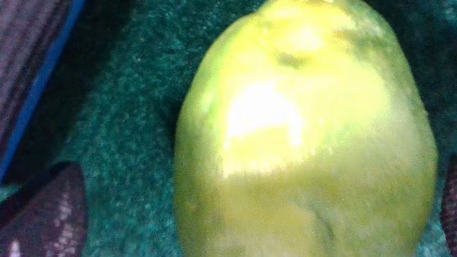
What's the distance from the claw tips to the fruit at 306,156 in centimeters? -> 3.0
